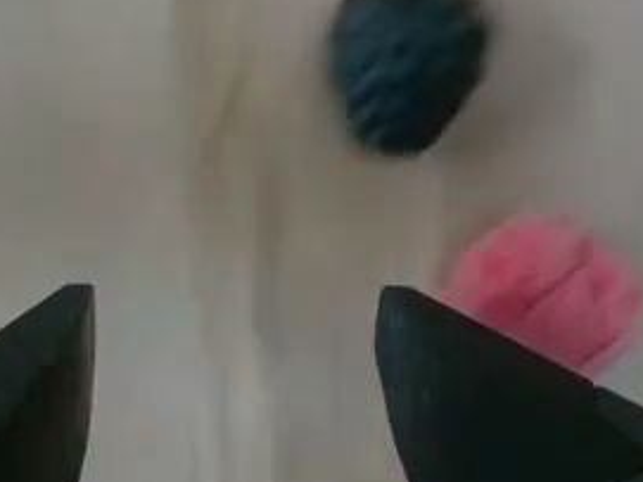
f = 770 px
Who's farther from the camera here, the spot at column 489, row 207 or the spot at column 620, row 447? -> spot at column 489, row 207
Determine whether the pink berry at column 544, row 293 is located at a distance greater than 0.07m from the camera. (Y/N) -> Y.
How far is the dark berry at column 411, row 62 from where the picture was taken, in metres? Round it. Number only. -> 0.11
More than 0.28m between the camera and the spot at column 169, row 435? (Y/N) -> N.
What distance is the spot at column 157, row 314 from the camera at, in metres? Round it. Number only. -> 0.13
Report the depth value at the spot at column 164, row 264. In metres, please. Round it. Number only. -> 0.13
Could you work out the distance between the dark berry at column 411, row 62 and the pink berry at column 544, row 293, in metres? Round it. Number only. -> 0.04
